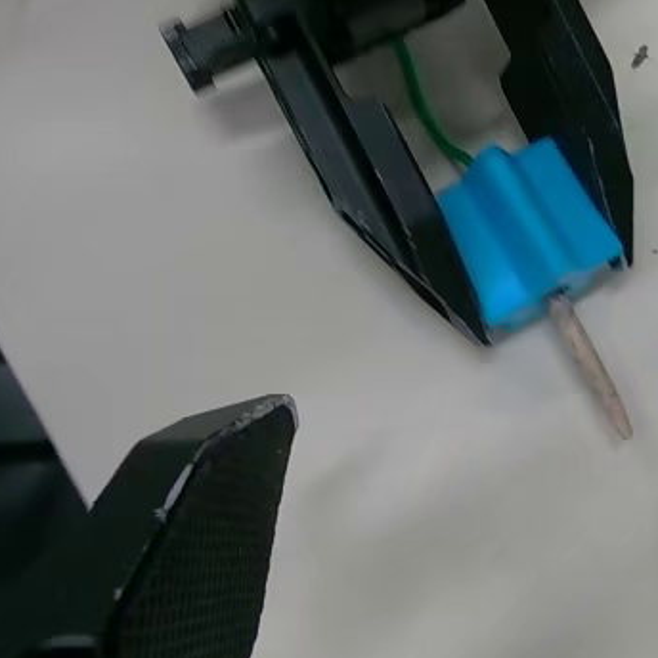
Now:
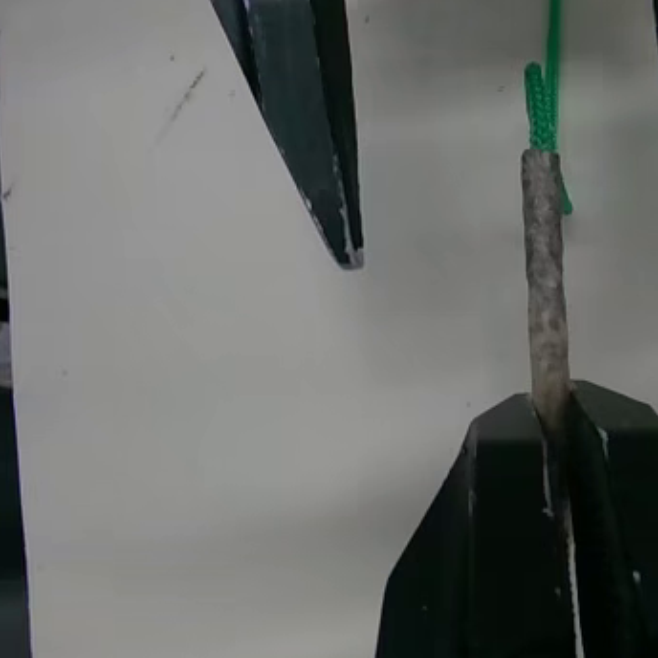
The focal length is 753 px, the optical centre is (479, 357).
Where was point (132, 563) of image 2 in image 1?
[139, 383]
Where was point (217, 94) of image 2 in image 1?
out of view
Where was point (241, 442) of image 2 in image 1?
[194, 253]
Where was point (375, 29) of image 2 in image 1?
out of view
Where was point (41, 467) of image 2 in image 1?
[21, 341]
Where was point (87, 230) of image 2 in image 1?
out of view
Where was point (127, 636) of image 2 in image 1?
hidden
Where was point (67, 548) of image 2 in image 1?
[74, 395]
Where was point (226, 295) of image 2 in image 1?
[130, 146]
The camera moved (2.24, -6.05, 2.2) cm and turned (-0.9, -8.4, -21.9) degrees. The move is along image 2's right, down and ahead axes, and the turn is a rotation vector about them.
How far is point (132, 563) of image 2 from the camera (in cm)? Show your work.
Match in image 1: (139, 383)
Lens distortion: small
Corrected for the turn = (139, 383) rotated by (0.9, 8.4, 21.9) degrees = (278, 268)
Disparity in y = 268 - 563 = -295 px
Pixels from centre = 268 - 357 = -89 px
Depth = (focal length * move down - pixels from centre * move ahead) / disparity = (753 * (-6.05) - (-89) * 2.2) / (-295) = (-4555.65 - (-195.8)) / (-295) = -4359.85 / (-295) = 14.8 cm
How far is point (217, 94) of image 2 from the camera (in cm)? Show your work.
Match in image 1: out of view, so can't triangulate
Estimated depth: about 16.8 cm
